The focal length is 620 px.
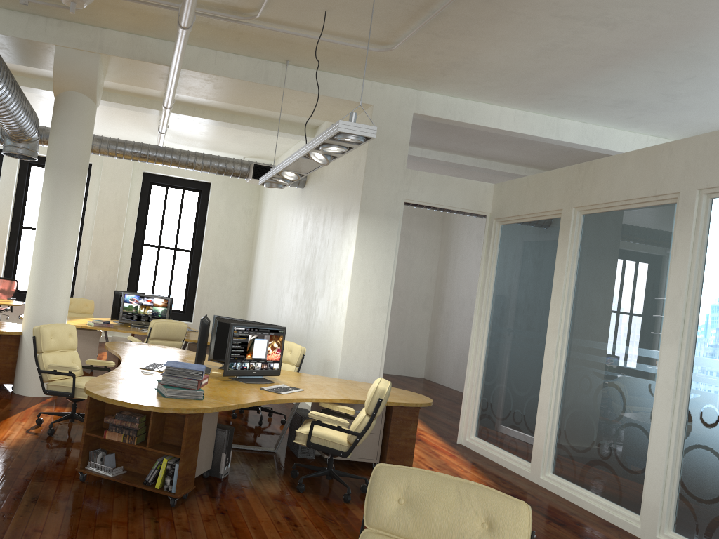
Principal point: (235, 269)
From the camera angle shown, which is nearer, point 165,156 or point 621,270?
point 621,270

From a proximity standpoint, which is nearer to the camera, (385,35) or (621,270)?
(621,270)

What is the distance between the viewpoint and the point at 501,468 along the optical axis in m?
7.04

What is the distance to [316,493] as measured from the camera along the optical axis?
5.24m

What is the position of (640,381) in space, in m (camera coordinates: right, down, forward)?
(3.60, 0.99, 5.53)

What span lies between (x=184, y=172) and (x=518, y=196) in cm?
834

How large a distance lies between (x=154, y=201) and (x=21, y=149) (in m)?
12.7

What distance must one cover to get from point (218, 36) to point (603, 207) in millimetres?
4465

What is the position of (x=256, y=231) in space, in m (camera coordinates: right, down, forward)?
(0.50, -0.89, 14.43)

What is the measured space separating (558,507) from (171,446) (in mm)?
3778

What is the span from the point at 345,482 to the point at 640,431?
8.58 ft

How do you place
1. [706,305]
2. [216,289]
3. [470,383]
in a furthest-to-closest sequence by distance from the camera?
[216,289] > [470,383] > [706,305]

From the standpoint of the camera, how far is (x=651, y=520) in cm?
513

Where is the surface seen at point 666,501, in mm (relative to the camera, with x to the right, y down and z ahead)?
(3500, 1882, 5050)

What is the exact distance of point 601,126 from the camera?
8.39m

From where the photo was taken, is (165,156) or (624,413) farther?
(165,156)

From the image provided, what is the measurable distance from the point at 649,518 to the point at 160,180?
11.4 m

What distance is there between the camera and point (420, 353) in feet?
50.3

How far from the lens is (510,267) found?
25.2 feet

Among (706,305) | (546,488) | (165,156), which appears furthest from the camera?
(165,156)

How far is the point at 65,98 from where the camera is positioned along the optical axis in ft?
24.7

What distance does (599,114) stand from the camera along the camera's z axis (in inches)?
313

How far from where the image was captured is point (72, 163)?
7.55 meters
